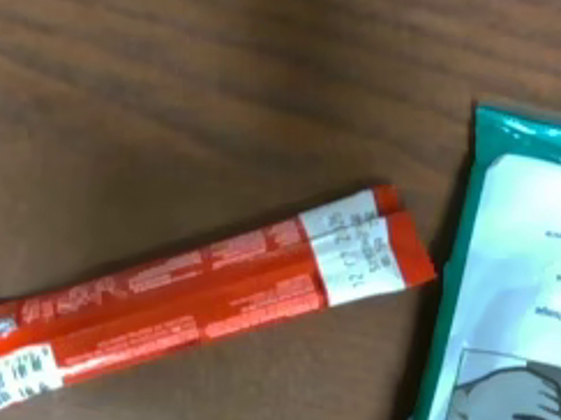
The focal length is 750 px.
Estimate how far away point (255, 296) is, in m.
0.23
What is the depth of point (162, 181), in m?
0.24
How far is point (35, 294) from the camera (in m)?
0.24
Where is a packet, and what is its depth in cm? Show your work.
Position in the image: (15, 349)
Edge pixels: (159, 260), (185, 344)
Span in pixels = √((185 - 159)² + (344 - 260)²) = 88 px
Actual span ≈ 2.7 cm
Depth = focal length × actual span / span in pixels = 750 × 2.7 / 88 = 23.0 cm
